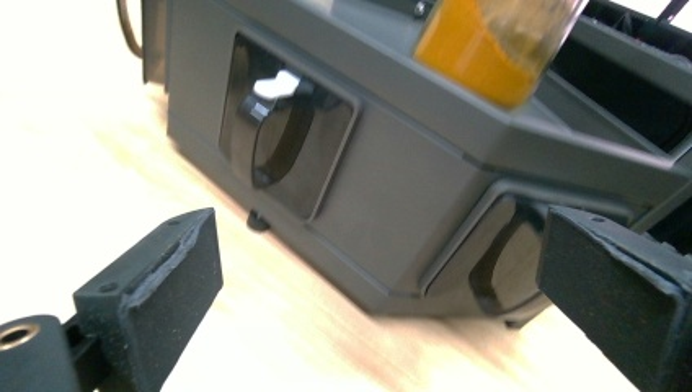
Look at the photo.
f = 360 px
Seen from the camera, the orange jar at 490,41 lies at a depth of 152 mm.
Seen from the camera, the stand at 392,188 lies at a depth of 159 mm.
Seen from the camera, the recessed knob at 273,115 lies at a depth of 162 mm.
